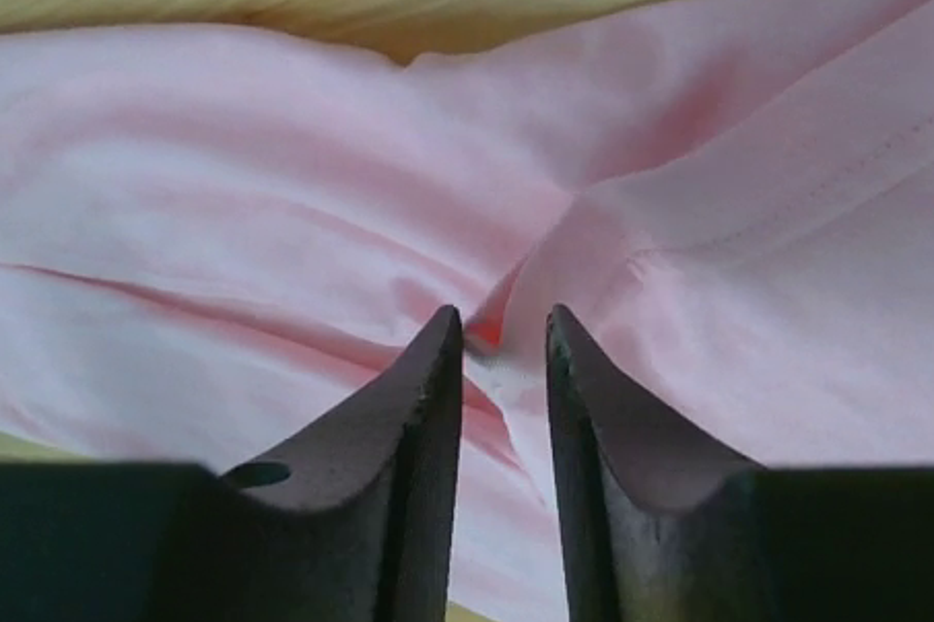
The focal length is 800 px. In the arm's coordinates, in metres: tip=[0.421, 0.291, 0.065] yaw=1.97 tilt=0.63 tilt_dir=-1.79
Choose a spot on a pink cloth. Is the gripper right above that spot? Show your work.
Pink cloth: at (850, 246)
Spot straight below the gripper: (587, 245)
Gap right in the image ~ 0.052 m
Gap up in the image ~ 0.011 m
Image right, in the arm's axes = (cos(yaw), sin(yaw)) = (cos(1.97), sin(1.97)) = (-0.389, 0.921)
Image up, in the arm's axes = (-sin(yaw), cos(yaw)) = (-0.921, -0.389)
Move = gap right * image right + gap up * image up = 0.052 * (-0.389, 0.921) + 0.011 * (-0.921, -0.389) = (-0.030, 0.044) m
Goal = tip + move = (0.421, 0.291) + (-0.030, 0.044) = (0.391, 0.335) m
Distance to move = sqrt((-0.030)**2 + 0.044**2) = 0.053 m
Lined up (within 0.02 m)? 0.053 >= 0.02, so no
